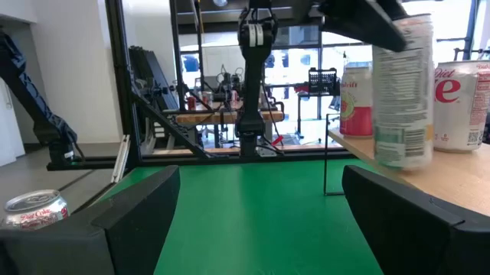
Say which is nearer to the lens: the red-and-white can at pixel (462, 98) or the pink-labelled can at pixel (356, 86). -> I'd say the red-and-white can.
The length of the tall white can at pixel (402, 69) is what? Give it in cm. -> Around 14.6 cm, longest side.
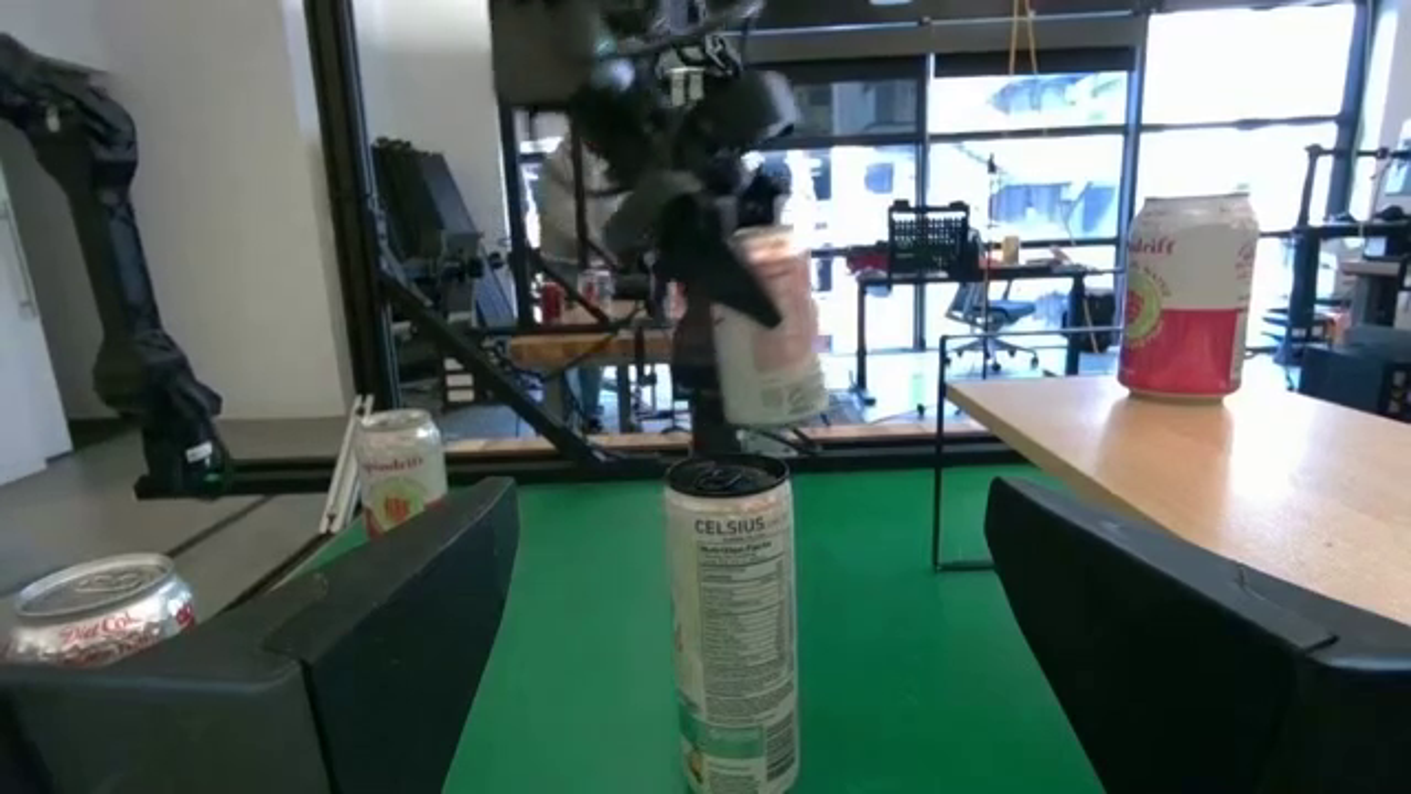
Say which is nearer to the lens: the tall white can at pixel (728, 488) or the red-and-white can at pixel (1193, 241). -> I'd say the tall white can.
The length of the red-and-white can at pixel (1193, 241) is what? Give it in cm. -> Around 11.9 cm, longest side.
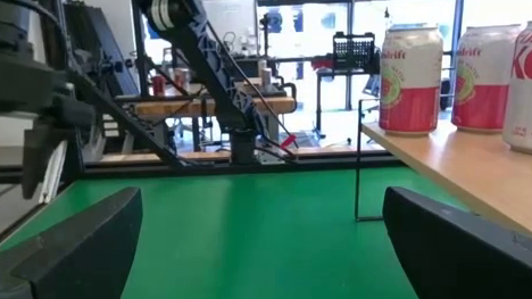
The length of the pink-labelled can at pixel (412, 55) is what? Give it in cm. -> Around 12.1 cm, longest side.
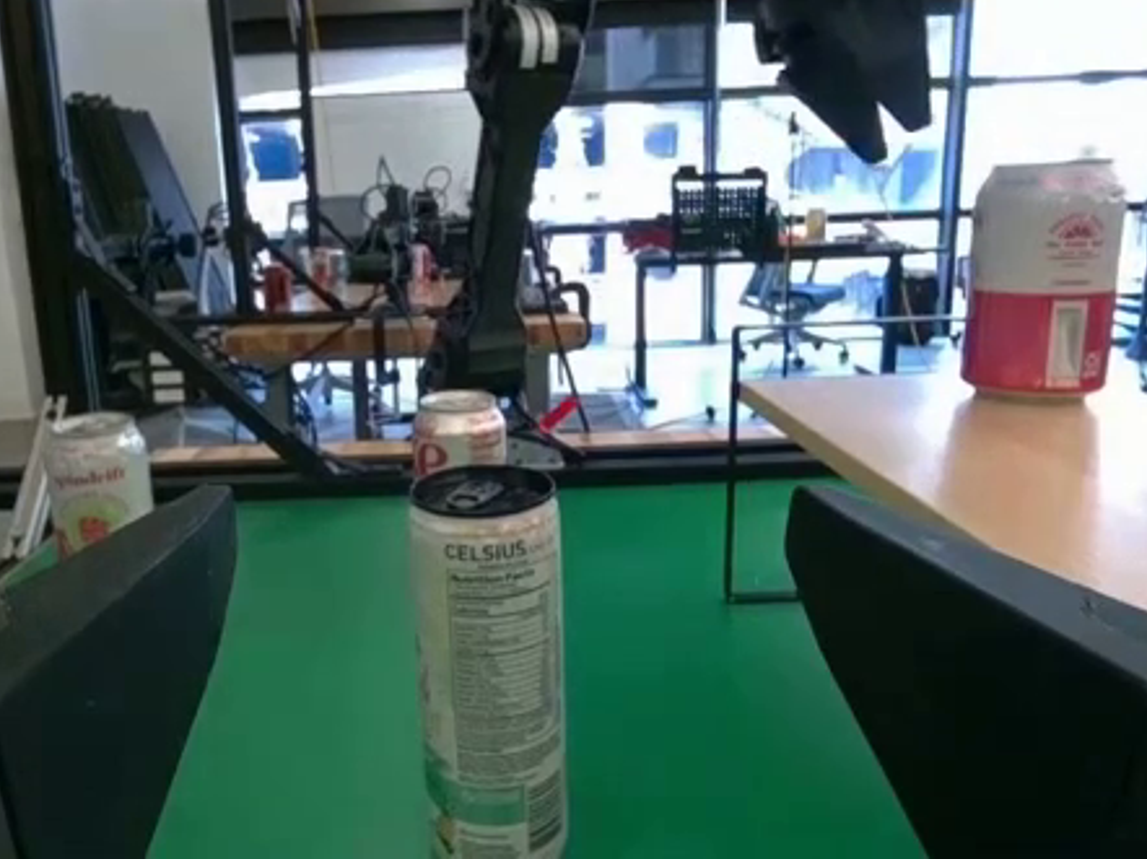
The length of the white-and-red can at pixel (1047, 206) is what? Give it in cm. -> Around 11.4 cm, longest side.
